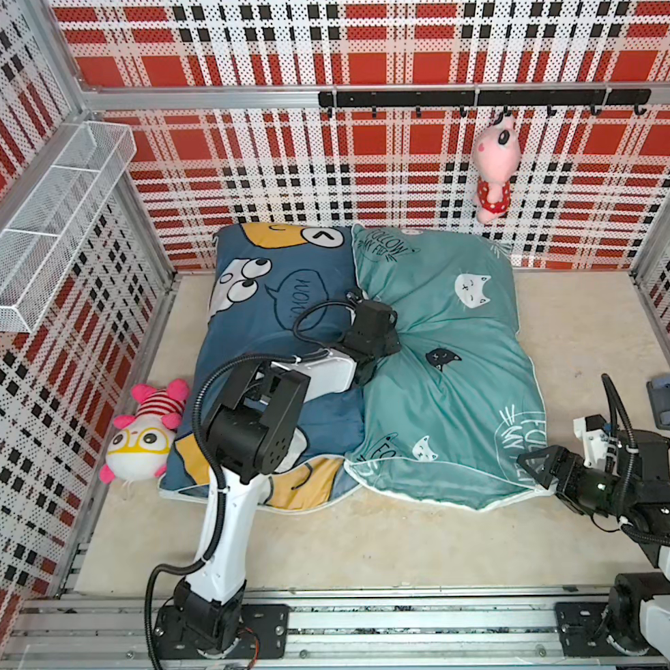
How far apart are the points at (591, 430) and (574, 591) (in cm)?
26.3
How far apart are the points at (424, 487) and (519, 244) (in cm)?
66.1
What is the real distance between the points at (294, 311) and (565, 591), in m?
0.673
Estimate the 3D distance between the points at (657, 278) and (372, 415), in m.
0.801
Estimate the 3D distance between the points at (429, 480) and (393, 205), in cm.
61.2
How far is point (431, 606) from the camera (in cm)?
78.0
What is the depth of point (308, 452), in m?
0.857
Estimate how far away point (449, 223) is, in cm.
120.5
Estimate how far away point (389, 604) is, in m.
0.780
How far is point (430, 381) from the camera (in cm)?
92.3
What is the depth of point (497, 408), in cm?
90.1
